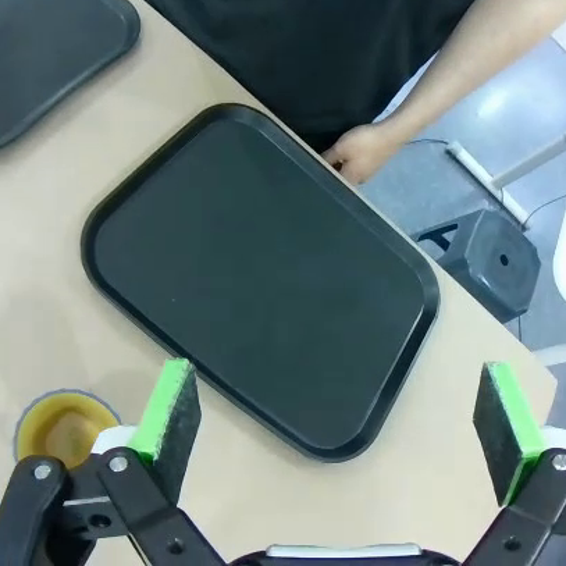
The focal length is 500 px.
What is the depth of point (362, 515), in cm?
45.8
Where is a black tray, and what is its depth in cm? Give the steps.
Pixel: (230, 246)
Endpoints: (140, 168), (399, 389)
Size in pixels = √((399 - 140)² + (389 - 168)²) = 340 px
Real size ≈ 34.6 cm
Depth = focal length · real size / size in pixels = 500 · 34.6 / 340 = 50.9 cm
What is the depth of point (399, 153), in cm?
184.4
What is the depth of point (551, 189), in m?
2.253
